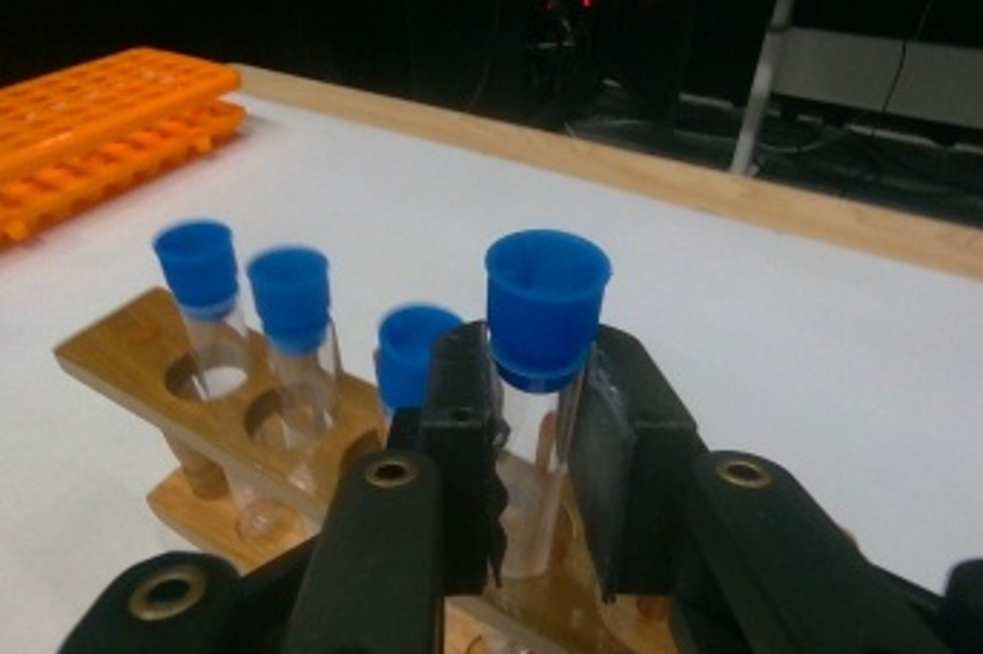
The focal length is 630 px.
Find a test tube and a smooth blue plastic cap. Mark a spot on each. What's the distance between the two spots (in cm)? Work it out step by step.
Test tube: at (285, 271), depth ~ 12.7 cm
Smooth blue plastic cap: at (193, 245), depth ~ 13.8 cm
Difference across the image ~ 2.5 cm
Depth difference = 13.8 - 12.7 = 1.1 cm
Straight-line distance = sqrt(difference across the image**2 + depth difference**2) = sqrt(2.5**2 + 1.1**2) = 2.7 cm
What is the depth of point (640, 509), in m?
0.076
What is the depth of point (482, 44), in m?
1.481
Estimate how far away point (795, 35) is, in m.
1.424
